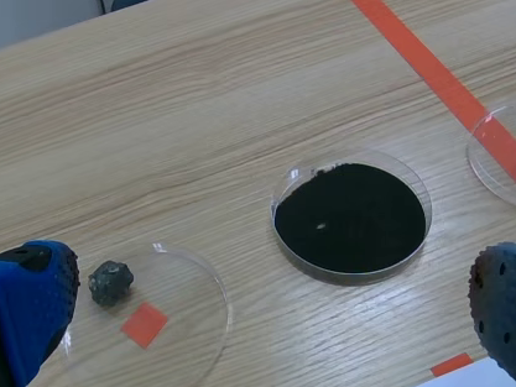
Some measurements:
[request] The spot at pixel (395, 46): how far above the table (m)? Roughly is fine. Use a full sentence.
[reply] Measured up from the table, the spot at pixel (395, 46) is at 0.00 m.
